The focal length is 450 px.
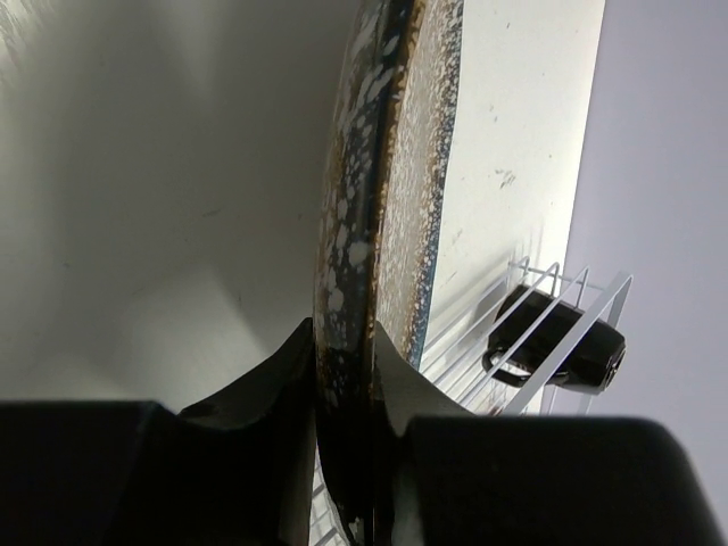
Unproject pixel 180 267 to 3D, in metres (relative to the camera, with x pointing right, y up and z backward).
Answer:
(-0.083, 0.004, -0.203)

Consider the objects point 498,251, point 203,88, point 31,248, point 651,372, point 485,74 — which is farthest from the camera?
point 651,372

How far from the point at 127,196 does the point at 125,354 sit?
7.2 cm

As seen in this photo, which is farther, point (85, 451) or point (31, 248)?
point (31, 248)

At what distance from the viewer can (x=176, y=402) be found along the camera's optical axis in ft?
0.746

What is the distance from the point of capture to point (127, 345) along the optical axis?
0.649ft

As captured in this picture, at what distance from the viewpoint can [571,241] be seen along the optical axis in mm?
614

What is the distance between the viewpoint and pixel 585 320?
1.177 feet

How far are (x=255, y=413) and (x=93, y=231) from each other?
13.7 cm

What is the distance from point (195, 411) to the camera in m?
0.073

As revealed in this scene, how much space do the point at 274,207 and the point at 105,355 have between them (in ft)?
0.339

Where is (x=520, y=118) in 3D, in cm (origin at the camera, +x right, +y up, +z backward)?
(13.9, 13.8, -38.8)

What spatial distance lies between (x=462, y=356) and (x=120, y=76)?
15.95 inches

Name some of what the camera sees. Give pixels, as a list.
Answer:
- plate (387,171)

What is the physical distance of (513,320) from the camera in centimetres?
42.5

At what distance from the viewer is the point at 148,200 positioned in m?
0.181

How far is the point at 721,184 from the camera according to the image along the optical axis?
0.447 meters
